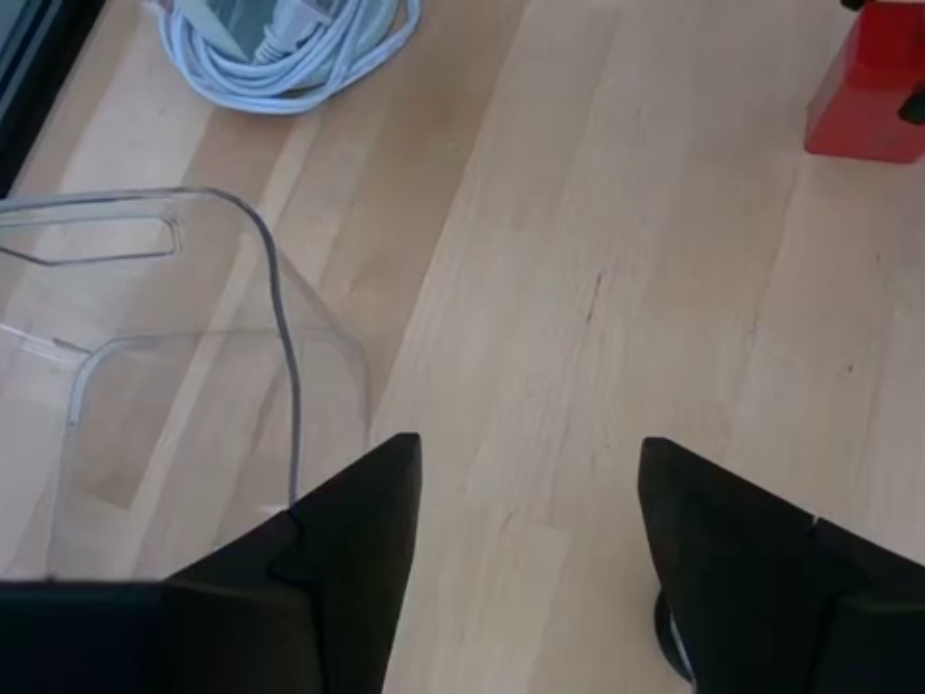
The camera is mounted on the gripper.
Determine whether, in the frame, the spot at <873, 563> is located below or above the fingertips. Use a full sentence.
The spot at <873, 563> appears below the fingertips in the frame.

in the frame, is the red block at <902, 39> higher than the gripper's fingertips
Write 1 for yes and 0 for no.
1.

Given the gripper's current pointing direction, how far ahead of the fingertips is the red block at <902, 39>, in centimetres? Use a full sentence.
Moving straight along its axis, the tool tip reaches the level of the red block at <902, 39> after 14.0 cm.

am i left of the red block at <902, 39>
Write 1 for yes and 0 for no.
1

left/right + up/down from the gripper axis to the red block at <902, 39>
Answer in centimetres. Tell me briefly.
Shift 13.8 cm to the right and 8.4 cm up.

